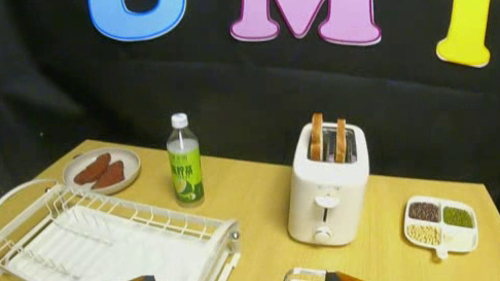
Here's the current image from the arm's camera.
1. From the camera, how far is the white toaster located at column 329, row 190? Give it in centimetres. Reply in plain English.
The estimated depth of the white toaster located at column 329, row 190 from the camera is 48.4 cm.
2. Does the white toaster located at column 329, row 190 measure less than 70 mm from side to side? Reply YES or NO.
NO.
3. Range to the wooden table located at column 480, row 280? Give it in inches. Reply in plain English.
Looking through the camera, the wooden table located at column 480, row 280 is about 16.2 in away.
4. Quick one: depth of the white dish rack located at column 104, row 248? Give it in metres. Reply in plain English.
The white dish rack located at column 104, row 248 sits 0.534 m from the camera.
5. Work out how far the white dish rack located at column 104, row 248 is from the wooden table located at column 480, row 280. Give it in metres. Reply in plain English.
distance from the white dish rack located at column 104, row 248 to the wooden table located at column 480, row 280 is roughly 0.650 m
